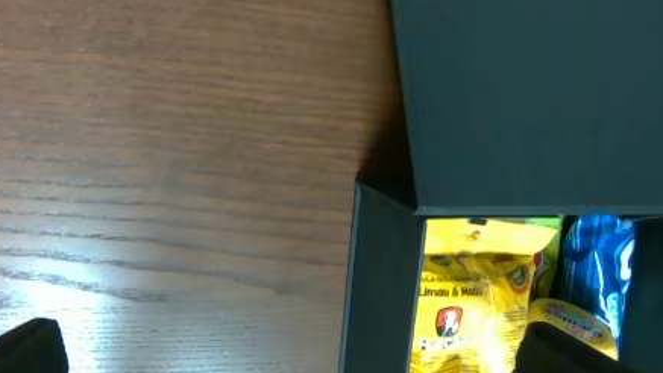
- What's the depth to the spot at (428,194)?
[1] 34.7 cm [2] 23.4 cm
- [2]
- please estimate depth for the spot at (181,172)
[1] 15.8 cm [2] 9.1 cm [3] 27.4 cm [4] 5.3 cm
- [3]
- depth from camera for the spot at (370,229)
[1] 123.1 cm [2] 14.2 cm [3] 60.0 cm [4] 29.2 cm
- [4]
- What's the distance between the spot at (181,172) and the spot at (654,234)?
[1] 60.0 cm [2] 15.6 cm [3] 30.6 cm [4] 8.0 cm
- [3]
